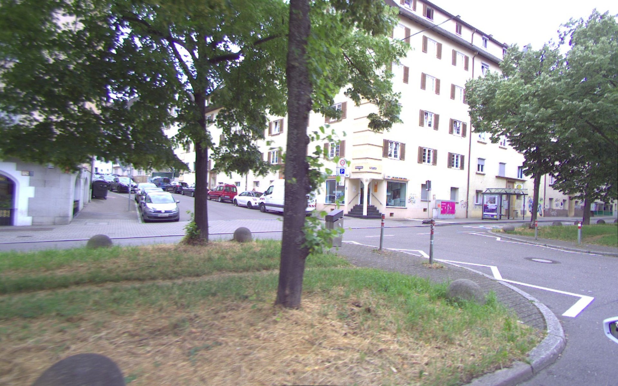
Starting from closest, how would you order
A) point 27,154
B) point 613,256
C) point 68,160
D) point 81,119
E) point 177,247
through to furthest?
point 27,154, point 81,119, point 68,160, point 177,247, point 613,256

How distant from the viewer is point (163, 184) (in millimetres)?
43618

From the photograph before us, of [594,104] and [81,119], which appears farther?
[594,104]

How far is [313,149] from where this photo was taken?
329cm

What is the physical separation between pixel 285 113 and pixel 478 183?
32997mm

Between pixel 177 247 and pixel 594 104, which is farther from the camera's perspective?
pixel 594 104

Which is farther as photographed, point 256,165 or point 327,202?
point 256,165

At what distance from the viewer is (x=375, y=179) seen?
25190 millimetres

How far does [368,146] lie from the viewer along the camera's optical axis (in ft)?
77.9

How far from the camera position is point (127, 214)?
18.0 meters

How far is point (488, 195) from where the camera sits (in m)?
28.1

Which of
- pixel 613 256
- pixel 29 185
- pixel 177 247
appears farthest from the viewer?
pixel 29 185

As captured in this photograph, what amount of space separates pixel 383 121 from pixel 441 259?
3352 millimetres

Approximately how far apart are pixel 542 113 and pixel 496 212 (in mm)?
17879

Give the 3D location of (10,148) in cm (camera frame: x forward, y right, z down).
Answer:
(417, -396, -60)

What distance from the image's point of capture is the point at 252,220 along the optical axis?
58.5 feet

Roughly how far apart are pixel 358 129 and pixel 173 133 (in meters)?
19.6

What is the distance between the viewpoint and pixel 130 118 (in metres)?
4.94

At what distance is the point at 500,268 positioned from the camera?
7059mm

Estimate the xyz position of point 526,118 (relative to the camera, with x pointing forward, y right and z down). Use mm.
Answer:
(12367, 8408, -2865)

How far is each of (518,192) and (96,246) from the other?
35035 millimetres

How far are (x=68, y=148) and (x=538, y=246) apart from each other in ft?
43.5

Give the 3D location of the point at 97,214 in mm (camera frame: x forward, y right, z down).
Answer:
(17163, -11602, 973)
